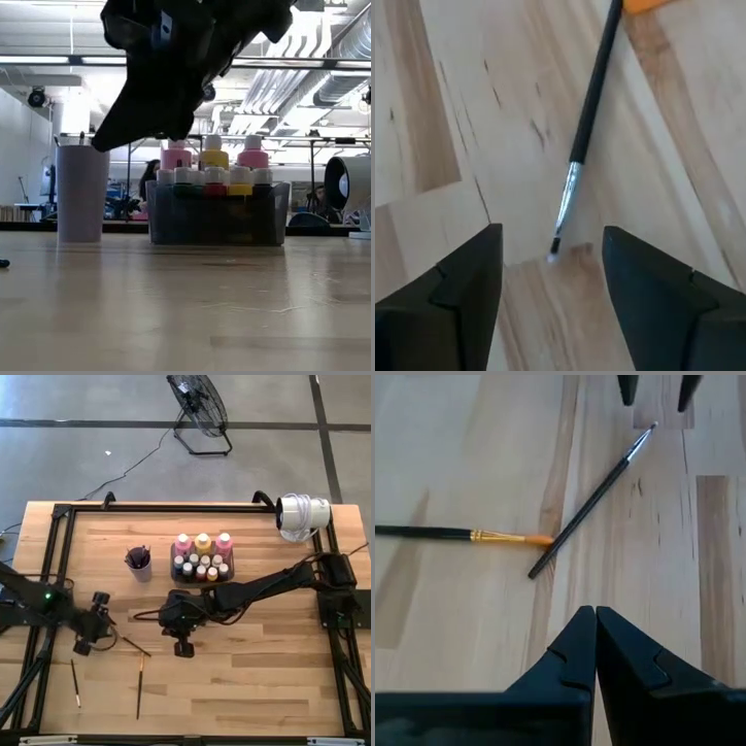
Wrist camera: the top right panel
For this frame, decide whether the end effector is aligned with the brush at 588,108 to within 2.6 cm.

No

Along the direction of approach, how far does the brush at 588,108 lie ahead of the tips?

Approx. 1.8 in

